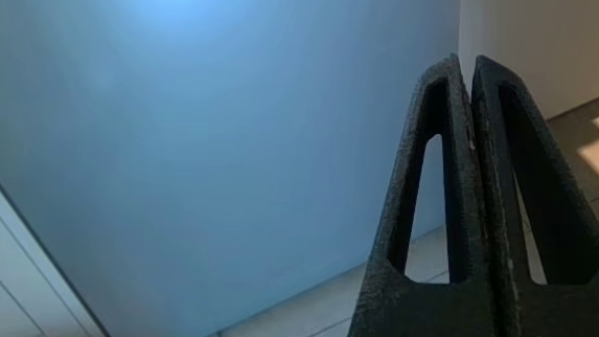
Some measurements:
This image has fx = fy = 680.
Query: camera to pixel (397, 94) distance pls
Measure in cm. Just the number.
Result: 100
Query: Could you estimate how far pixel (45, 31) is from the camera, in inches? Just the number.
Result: 29
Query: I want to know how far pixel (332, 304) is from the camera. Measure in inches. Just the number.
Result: 51
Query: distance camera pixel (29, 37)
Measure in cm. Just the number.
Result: 74
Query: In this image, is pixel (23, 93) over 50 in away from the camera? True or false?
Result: false
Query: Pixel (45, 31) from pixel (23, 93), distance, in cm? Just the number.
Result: 8
